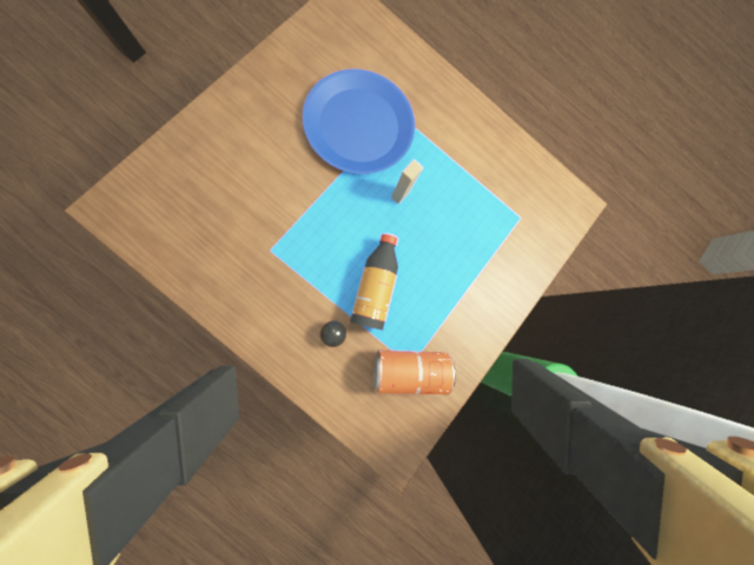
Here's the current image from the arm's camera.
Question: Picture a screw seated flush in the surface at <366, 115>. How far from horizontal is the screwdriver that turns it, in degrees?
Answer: around 90 deg

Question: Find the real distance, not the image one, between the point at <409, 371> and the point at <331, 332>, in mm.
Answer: around 132 millimetres

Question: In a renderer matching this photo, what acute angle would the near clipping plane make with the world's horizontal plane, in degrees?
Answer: around 10 deg

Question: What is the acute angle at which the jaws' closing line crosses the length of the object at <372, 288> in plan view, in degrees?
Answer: around 74 deg

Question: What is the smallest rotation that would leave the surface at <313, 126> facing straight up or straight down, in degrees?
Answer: around 26 deg

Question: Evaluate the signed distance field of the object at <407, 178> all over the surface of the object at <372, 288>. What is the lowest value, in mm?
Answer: around 72 millimetres

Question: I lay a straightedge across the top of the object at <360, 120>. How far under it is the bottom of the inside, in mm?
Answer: around 12 millimetres

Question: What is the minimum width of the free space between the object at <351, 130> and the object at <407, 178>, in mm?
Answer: around 36 millimetres

